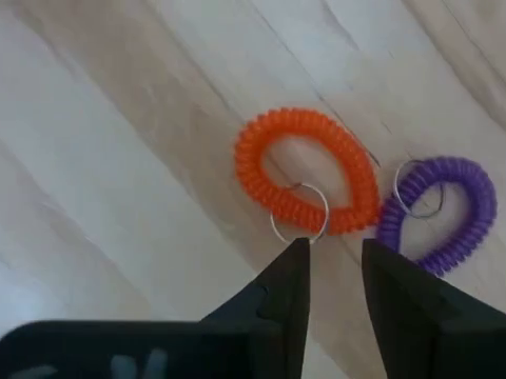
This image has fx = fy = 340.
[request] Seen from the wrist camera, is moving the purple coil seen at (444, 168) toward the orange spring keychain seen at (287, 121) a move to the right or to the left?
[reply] left
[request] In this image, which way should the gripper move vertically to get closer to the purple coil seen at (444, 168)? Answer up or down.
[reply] up
